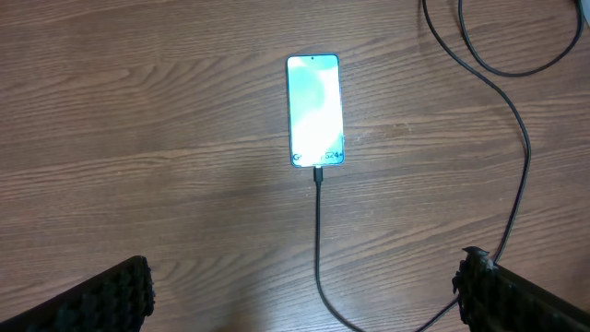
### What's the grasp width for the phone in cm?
7.5 centimeters

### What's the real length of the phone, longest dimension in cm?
15.6 centimeters

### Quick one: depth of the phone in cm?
42.6 centimeters

